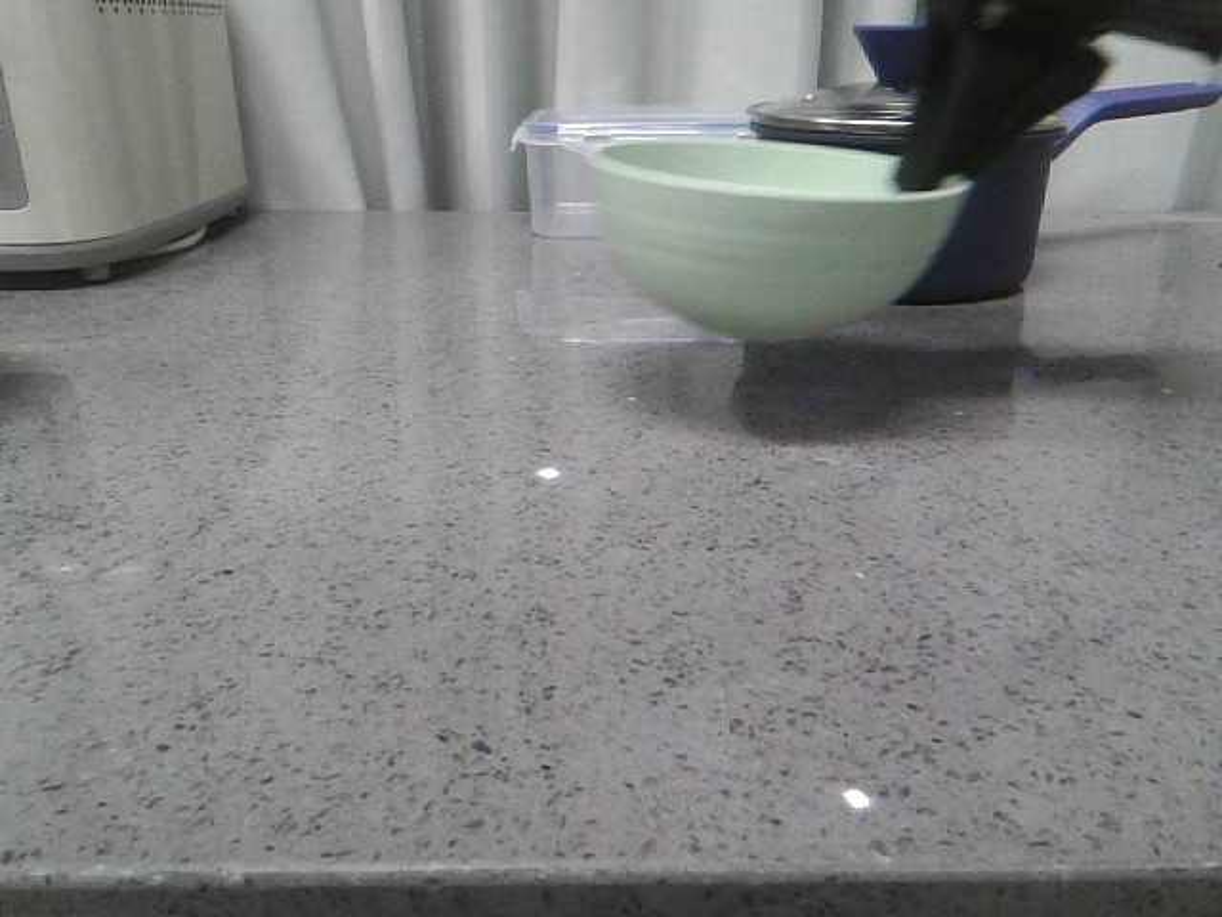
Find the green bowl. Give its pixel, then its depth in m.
(795, 241), 0.284 m
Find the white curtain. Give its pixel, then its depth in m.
(352, 106), 0.788 m
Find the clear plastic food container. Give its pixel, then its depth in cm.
(554, 142), 61.6 cm
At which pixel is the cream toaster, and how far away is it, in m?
(123, 140), 0.519 m
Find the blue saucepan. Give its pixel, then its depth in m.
(999, 245), 0.491 m
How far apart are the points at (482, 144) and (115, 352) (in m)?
0.340
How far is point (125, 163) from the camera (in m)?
0.523
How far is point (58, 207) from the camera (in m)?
0.497
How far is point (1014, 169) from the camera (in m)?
0.477
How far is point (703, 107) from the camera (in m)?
0.754
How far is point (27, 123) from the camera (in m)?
0.481
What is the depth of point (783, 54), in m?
0.711
